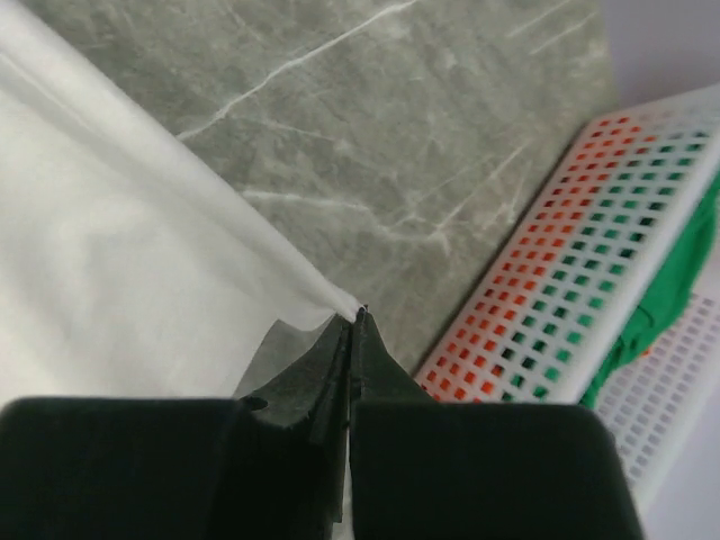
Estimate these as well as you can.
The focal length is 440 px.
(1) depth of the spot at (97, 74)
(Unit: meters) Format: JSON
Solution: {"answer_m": 0.135}
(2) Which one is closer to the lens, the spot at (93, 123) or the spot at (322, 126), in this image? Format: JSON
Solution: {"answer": "spot at (93, 123)"}
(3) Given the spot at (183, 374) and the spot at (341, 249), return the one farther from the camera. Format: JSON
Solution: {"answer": "spot at (341, 249)"}
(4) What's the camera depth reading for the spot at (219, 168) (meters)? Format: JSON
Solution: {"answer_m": 0.176}
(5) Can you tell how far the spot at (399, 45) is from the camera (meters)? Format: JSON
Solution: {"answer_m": 0.210}
